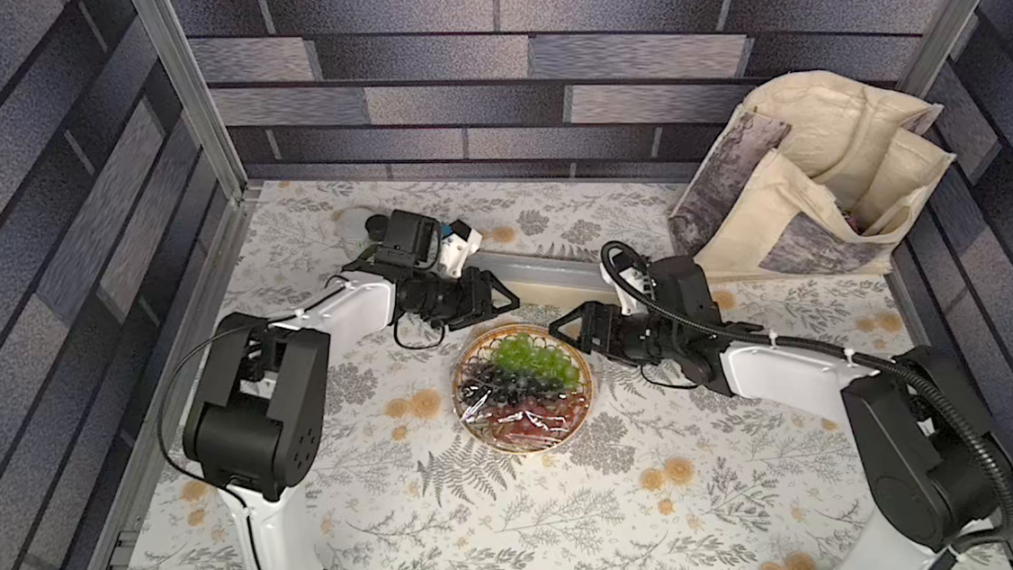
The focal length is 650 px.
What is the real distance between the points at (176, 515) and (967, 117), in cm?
125.2
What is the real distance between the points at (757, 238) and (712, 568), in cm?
46.3
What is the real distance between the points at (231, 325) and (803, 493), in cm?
75.1
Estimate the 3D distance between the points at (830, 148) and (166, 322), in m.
1.100
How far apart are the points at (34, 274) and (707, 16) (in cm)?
98.0
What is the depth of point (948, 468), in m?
0.486
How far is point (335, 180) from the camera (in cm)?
125.4
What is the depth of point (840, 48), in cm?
106.6
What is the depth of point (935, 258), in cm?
106.2
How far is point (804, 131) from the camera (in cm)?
105.1
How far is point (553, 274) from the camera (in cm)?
102.5
